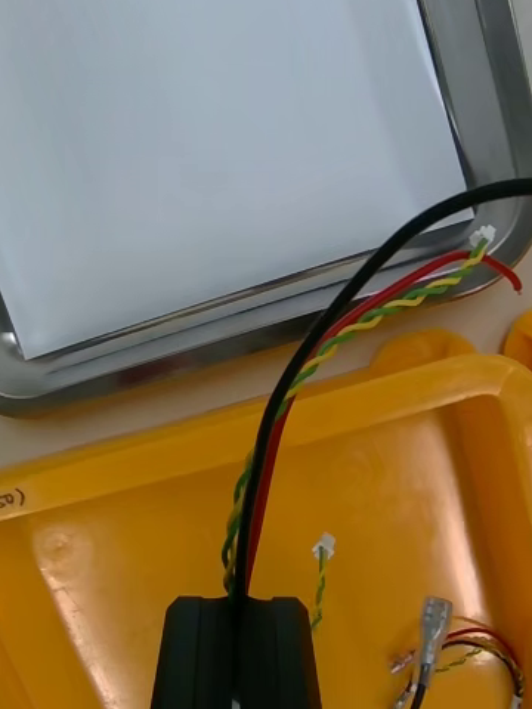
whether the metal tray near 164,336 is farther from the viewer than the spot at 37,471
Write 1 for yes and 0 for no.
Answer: 1
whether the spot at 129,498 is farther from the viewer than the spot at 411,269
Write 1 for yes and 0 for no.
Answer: 1
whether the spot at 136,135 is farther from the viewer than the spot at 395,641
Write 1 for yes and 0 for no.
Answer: 0
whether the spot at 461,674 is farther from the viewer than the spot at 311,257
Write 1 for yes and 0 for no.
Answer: 1
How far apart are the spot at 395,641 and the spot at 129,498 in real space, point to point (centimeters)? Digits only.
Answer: 15.7
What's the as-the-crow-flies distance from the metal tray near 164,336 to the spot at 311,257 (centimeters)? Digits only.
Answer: 7.3
